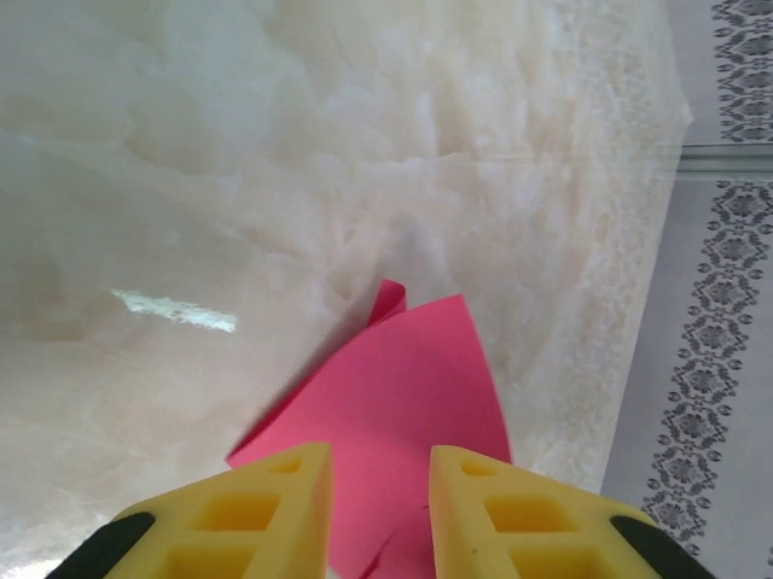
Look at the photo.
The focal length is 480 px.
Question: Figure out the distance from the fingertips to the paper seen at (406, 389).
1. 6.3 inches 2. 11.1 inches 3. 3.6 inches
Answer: 3

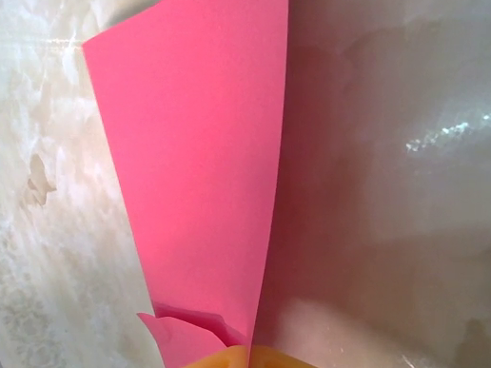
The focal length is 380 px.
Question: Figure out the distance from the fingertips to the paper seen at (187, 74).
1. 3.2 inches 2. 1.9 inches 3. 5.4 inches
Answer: 1

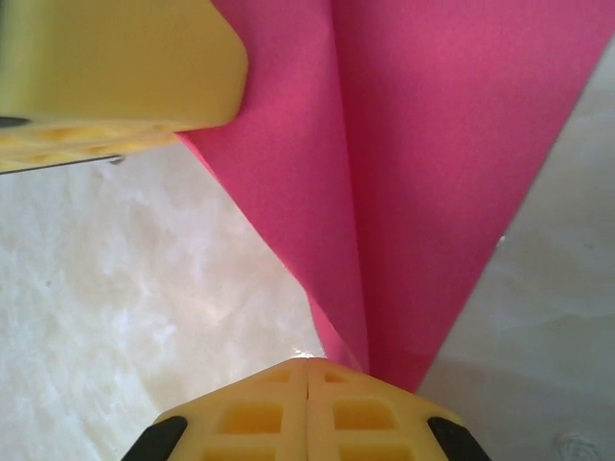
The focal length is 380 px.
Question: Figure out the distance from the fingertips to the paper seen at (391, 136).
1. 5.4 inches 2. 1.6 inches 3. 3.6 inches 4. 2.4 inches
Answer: 4

